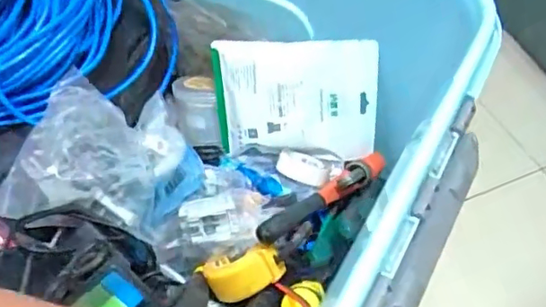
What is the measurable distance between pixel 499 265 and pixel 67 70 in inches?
27.32

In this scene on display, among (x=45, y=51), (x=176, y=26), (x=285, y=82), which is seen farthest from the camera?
(x=176, y=26)

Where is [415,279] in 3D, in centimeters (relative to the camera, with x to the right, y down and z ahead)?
(8.4, 7.4, 33.2)

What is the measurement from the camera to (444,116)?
353 millimetres

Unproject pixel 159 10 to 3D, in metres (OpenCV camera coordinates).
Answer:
(-0.126, -0.158, 0.624)

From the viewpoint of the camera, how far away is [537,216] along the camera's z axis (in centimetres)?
84.9

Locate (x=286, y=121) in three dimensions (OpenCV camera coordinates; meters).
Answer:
(0.014, -0.033, 0.581)

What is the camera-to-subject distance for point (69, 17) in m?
0.51

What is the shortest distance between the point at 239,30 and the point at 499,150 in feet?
1.49

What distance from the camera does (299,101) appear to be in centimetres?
56.7

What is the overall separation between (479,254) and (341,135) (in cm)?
44.1

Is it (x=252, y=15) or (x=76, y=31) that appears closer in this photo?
(x=76, y=31)

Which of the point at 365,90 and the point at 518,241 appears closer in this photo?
the point at 365,90

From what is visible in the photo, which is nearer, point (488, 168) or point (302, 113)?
point (302, 113)

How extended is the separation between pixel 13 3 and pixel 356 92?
326mm

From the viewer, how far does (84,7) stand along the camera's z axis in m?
0.52

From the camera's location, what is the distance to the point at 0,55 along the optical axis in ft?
1.59

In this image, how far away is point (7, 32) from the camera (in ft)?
1.62

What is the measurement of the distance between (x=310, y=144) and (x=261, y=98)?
0.07 meters

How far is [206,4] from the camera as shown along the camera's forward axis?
1.928 feet

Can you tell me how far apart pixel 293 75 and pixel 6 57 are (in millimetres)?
258

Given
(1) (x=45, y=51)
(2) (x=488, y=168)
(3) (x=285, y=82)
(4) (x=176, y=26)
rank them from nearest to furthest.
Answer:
(1) (x=45, y=51) → (3) (x=285, y=82) → (4) (x=176, y=26) → (2) (x=488, y=168)

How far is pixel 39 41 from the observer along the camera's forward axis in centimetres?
49.5
